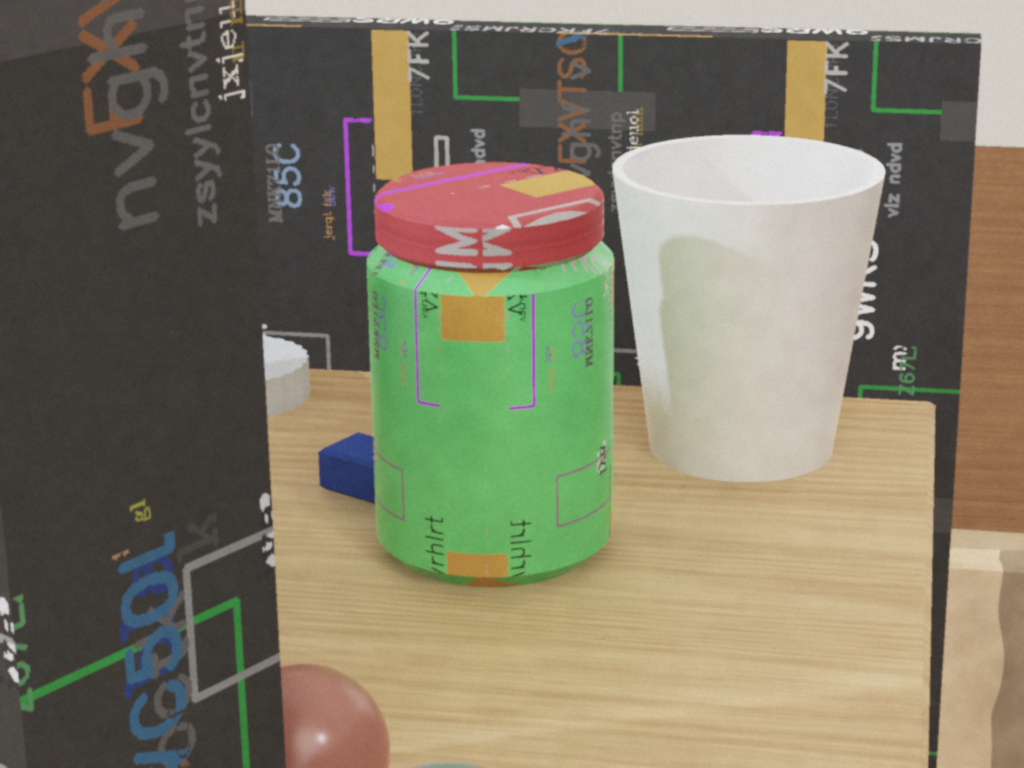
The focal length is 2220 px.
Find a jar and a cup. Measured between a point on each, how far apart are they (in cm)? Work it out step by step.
Jar: pixel (491, 372), depth ≈ 60.6 cm
Cup: pixel (745, 296), depth ≈ 67.4 cm
Gap in the image plane ≈ 8.0 cm
Depth gap = 67.4 − 60.6 = 6.8 cm
Total distance = √(gap in the image plane² + depth gap²) = √(8.0² + 6.8²) = 10.5 cm
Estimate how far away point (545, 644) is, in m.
0.60
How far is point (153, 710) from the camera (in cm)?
44.5
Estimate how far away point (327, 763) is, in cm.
48.9
